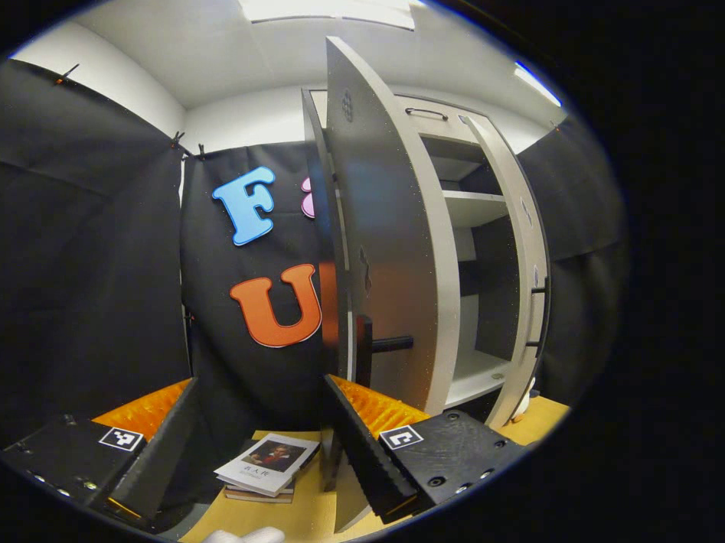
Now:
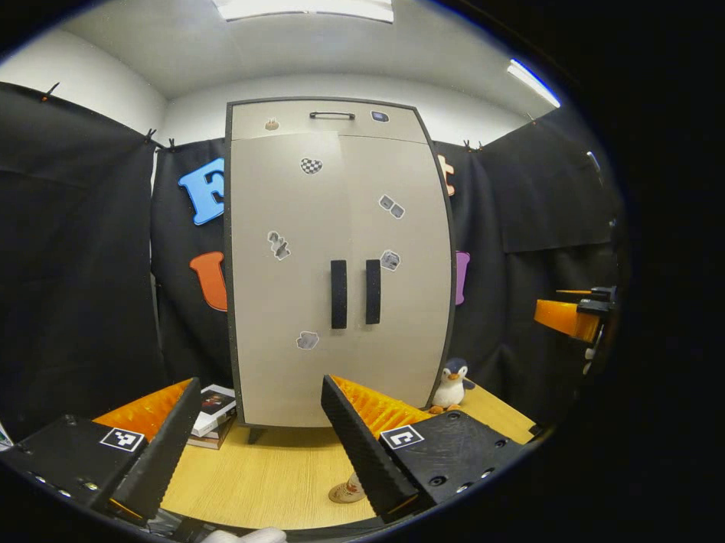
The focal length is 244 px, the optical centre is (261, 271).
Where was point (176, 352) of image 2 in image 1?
[214, 396]
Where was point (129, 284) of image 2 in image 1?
[157, 317]
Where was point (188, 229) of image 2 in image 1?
[227, 250]
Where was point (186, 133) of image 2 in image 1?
[215, 141]
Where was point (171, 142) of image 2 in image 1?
[201, 149]
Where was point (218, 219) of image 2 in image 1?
[263, 238]
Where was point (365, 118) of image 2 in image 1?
[455, 120]
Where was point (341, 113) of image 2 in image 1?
[434, 112]
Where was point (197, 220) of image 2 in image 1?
[238, 240]
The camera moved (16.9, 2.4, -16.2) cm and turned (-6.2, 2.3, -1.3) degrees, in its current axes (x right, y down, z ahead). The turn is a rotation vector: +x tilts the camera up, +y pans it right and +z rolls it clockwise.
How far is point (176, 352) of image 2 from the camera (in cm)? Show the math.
In image 1: (214, 396)
Lens distortion: too large to triangulate
Depth by eye ≈ 107.6 cm
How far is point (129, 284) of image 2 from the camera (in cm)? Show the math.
In image 1: (157, 317)
Lens distortion: too large to triangulate
Depth by eye ≈ 90.9 cm
